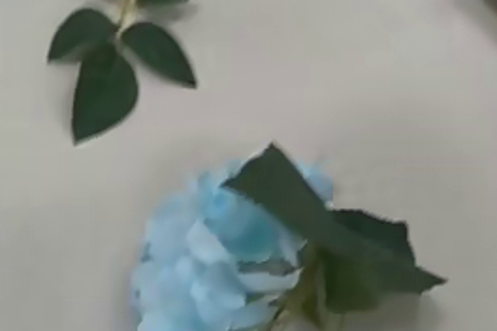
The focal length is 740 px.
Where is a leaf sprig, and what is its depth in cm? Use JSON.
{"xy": [106, 89], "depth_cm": 44.8}
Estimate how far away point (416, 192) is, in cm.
49.9
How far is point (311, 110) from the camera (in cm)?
50.8
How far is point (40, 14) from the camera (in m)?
0.47
